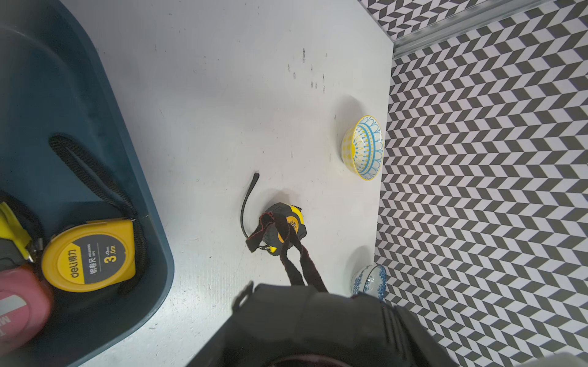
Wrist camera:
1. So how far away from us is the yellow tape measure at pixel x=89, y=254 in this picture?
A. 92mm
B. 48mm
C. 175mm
C
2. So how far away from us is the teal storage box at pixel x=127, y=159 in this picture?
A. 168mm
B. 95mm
A
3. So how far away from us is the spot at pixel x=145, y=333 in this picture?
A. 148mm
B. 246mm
B
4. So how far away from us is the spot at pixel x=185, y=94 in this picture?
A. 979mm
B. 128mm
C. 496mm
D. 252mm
D
